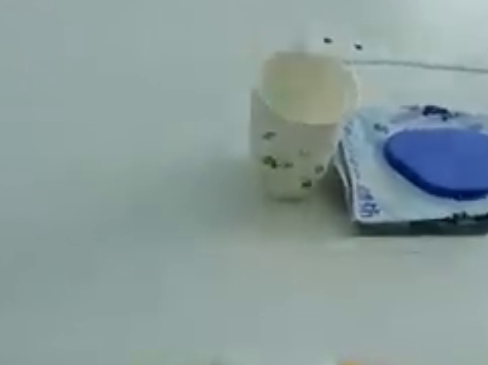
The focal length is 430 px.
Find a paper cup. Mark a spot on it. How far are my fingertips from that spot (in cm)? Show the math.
Where the fingertips would meet: at (264, 347), depth ≈ 12.4 cm
Paper cup: at (302, 122), depth ≈ 23.3 cm
Ahead = object depth − fingertip depth = 23.3 − 12.4 = 10.9 cm
Right of the fingertips ≈ 1.9 cm
Down from the fingertips ≈ -8.3 cm
Straight-line distance = √(ahead² + right² + down²) = √(10.9² + 1.9² + (-8.3)²) = 13.8 cm
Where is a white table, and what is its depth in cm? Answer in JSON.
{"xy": [77, 207], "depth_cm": 27.1}
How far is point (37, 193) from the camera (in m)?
0.27
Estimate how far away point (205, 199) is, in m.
0.29
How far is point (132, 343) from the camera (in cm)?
21.6
